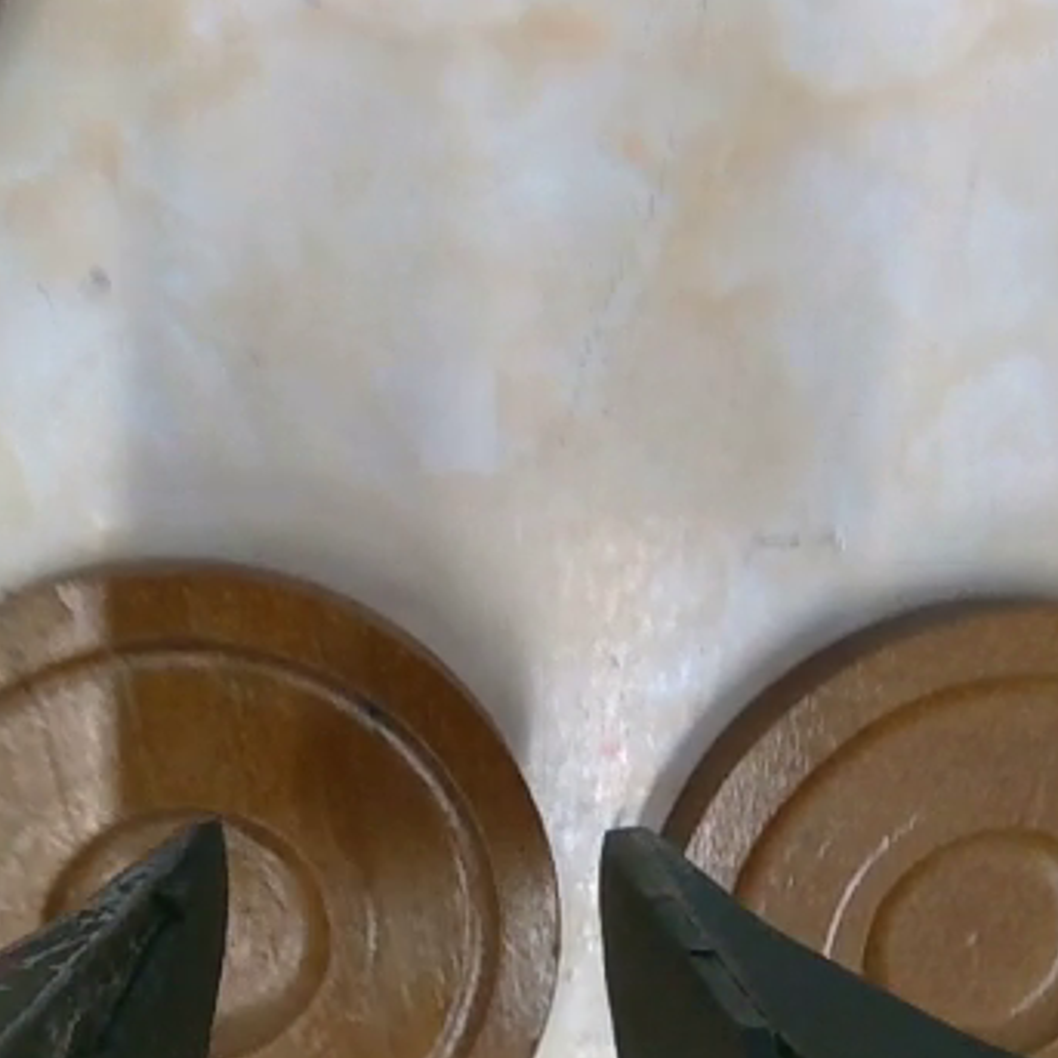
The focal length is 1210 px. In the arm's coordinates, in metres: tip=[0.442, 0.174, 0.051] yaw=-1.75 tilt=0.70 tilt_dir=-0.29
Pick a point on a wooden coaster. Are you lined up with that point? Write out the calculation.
Wooden coaster: at (356, 760)
Where the gripper would land, going straight down: (401, 788)
Error right in the image ≈ -0.007 m
Error up in the image ≈ 0.005 m
Image right, in the arm's axes = (cos(yaw), sin(yaw)) = (cos(-1.75), sin(-1.75)) = (-0.178, -0.984)
Image up, in the arm's axes = (-sin(yaw), cos(yaw)) = (0.984, -0.178)
Move = error right · image right + error up · image up = -0.007 · (-0.178, -0.984) + 0.005 · (0.984, -0.178) = (0.006, 0.006) m
New position = tip + move = (0.442, 0.174) + (0.006, 0.006) = (0.448, 0.180) m
Length of the move = √(0.006² + 0.006²) = 0.008 m
Lined up (within 0.02 m)? 0.008 < 0.02, so yes
